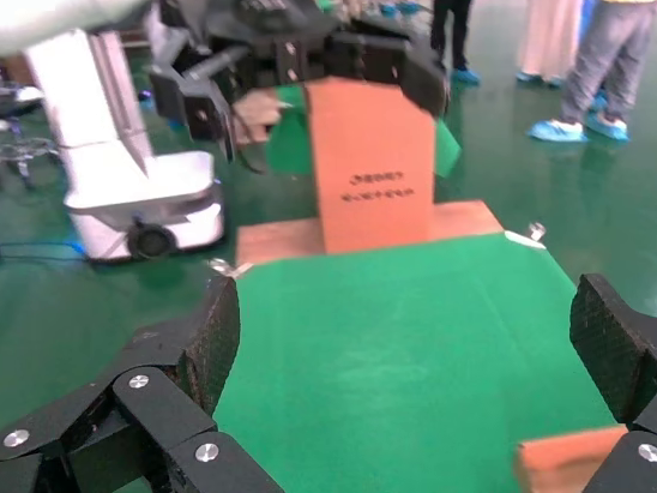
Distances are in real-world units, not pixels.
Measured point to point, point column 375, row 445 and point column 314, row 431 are 3 inches apart.
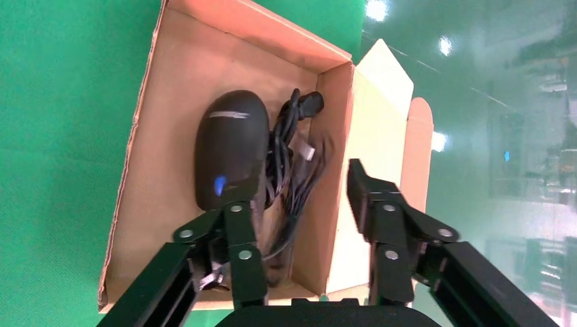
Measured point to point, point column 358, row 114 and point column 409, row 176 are 5 inches apart.
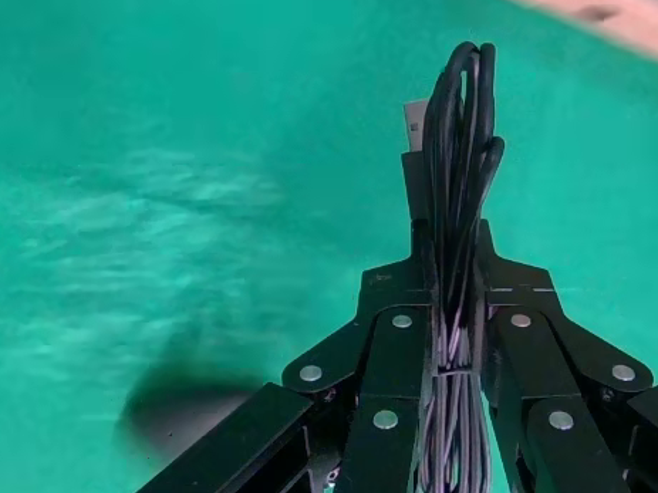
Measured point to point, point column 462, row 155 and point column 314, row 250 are 8 inches apart.
